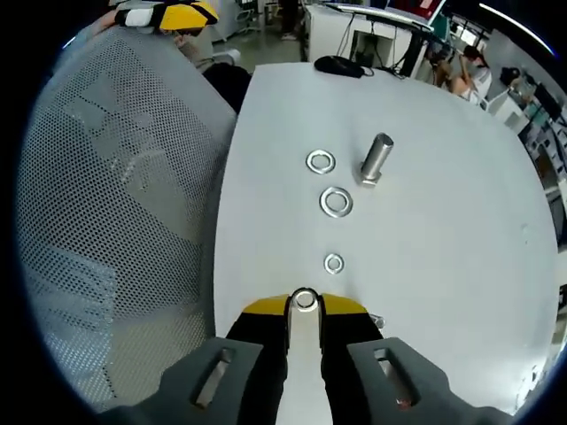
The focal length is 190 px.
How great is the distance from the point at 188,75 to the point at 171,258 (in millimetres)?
238

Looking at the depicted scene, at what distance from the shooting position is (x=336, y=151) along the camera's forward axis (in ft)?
0.756

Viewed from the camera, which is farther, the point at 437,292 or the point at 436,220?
the point at 436,220

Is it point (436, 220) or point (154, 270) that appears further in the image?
point (436, 220)

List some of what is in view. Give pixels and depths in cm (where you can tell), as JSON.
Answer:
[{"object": "threaded stud", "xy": [376, 158], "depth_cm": 17.0}, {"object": "worktop", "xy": [462, 222]}]

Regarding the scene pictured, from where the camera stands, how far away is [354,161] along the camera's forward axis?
224 millimetres

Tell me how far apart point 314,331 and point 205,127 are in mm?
291

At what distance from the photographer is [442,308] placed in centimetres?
14.9

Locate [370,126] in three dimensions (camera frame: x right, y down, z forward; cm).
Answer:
(11.4, -13.2, 25.2)

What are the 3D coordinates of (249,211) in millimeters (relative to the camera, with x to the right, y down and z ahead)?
(-52, -1, 201)

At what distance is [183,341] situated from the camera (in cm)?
14.7

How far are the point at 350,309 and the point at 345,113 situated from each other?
0.278m

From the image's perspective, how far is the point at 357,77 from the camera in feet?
1.034

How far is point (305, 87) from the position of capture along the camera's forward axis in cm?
29.6

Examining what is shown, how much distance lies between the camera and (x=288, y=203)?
0.667ft

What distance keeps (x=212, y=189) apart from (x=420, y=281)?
290 mm

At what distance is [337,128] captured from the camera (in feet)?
0.813

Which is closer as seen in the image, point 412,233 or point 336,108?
point 412,233
